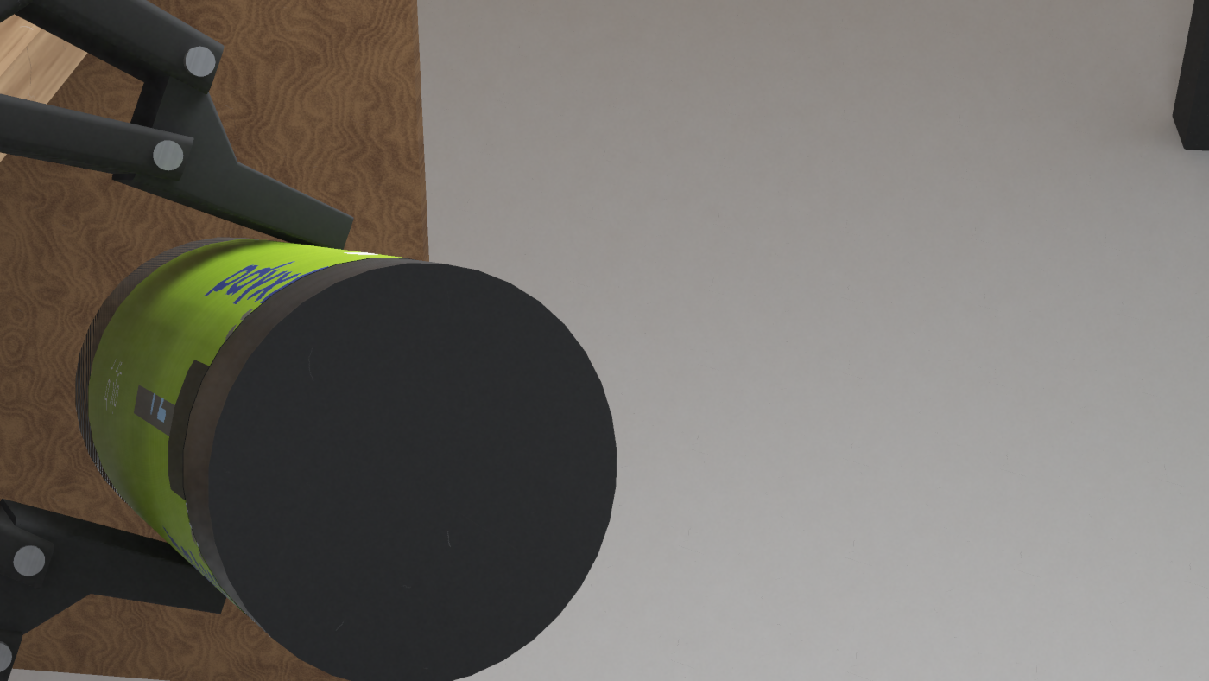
**Question:** whats closer to the camera the spot at pixel [685, 594] or the bottle at [355, 448]
**Answer:** That's the bottle at [355, 448].

**Question:** whats closer to the camera the spot at pixel [284, 286] or the spot at pixel [961, 29]
**Answer:** That's the spot at pixel [284, 286].

**Question:** whats closer to the camera the spot at pixel [704, 134] or the spot at pixel [344, 357]
**Answer:** That's the spot at pixel [344, 357].

